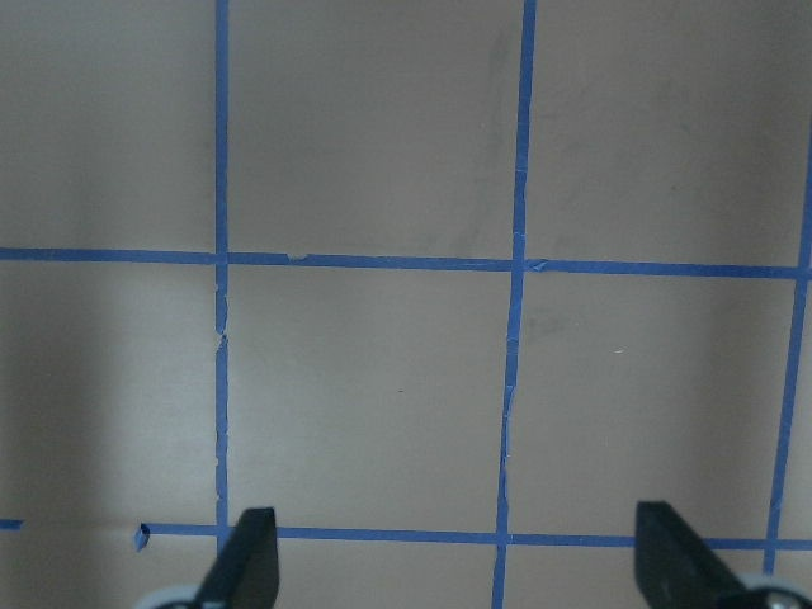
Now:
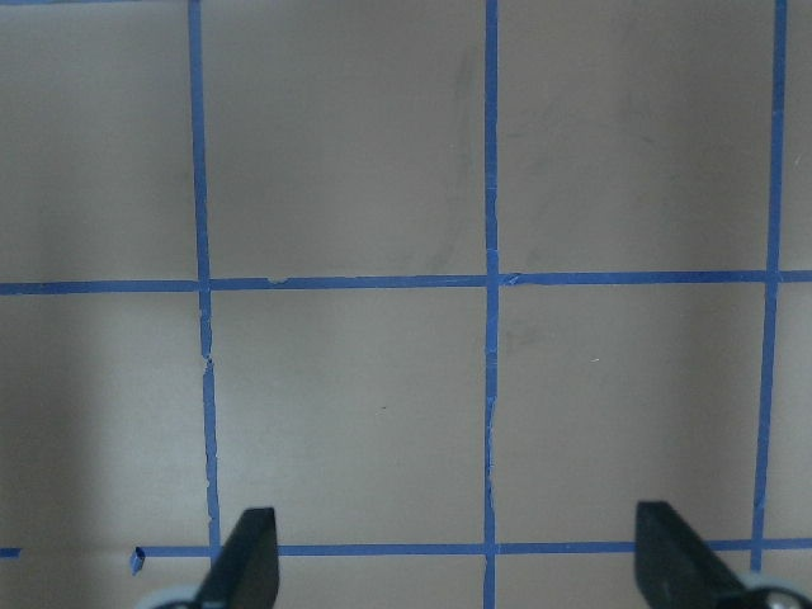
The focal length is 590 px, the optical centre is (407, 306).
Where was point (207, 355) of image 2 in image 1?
[221, 331]
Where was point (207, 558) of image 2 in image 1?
[213, 538]
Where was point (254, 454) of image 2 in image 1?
[266, 434]
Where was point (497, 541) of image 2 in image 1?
[510, 531]
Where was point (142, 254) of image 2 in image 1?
[158, 223]
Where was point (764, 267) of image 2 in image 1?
[796, 263]
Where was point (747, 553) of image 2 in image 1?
[761, 553]
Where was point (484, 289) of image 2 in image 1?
[508, 275]
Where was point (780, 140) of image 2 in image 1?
out of view
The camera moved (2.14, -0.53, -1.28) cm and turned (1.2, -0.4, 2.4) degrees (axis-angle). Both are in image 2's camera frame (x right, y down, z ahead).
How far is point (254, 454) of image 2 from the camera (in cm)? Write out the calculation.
Match in image 1: (266, 434)
Lens distortion: small
Without the rotation = (266, 434) rotated by (-1.2, 0.4, -2.4) degrees = (275, 453)
Disparity in x = 275 − 254 = 21 px
Pixels from centre = 275 − 407 = -132 px
Depth = (focal length × move right − pixels from centre × move ahead) ÷ disparity = (590 × 2.14 − (-132) × (-1.28)) ÷ 21 = (1262.6 − 168.96) ÷ 21 = 1093.64 ÷ 21 = 52.1 cm
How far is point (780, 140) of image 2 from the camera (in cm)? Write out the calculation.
Match in image 1: out of view, so can't triangulate
Depth by eye ≈ 48.0 cm
